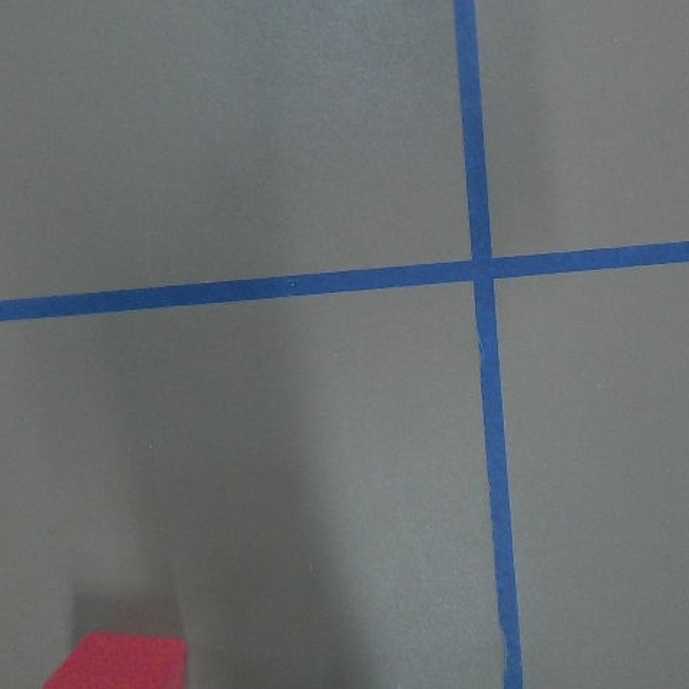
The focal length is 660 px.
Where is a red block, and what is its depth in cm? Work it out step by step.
Pixel: (108, 661)
Edge pixels: (65, 661), (185, 661)
Size in the image = 185 − 65 = 120 px
Physical size ≈ 5.4 cm
Distance from the camera = focal length × physical size / size in the image = 660 × 5.4 / 120 = 29.7 cm
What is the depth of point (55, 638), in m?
0.33
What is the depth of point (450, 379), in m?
0.33
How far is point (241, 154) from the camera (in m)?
0.32
